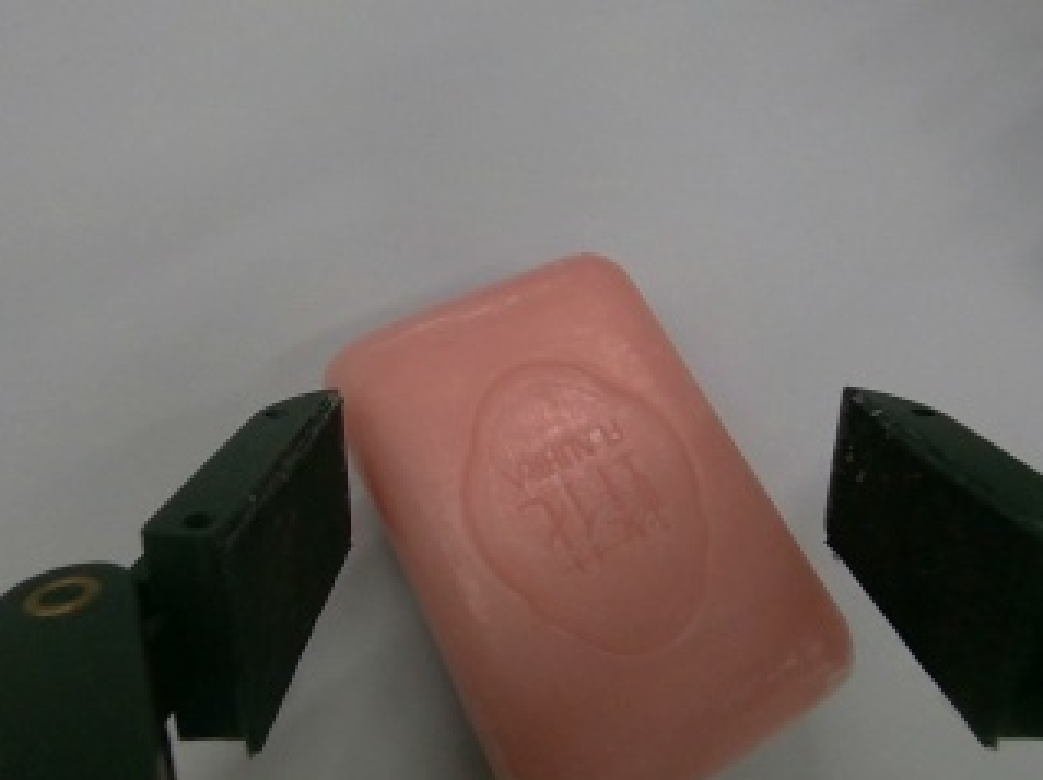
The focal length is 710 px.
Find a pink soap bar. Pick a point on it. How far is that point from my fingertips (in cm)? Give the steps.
Where the fingertips would meet: pixel (576, 441), depth ≈ 11.4 cm
Pink soap bar: pixel (637, 624), depth ≈ 9.5 cm
Ahead = object depth - fingertip depth = 9.5 - 11.4 = -1.9 cm
Right of the fingertips ≈ 0.7 cm
Down from the fingertips ≈ 2.3 cm
Total distance = √(ahead² + right² + down²) = √((-1.9)² + 0.7² + 2.3²) = 3.1 cm
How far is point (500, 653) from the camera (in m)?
0.094
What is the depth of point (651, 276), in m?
0.147
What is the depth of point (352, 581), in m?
0.120
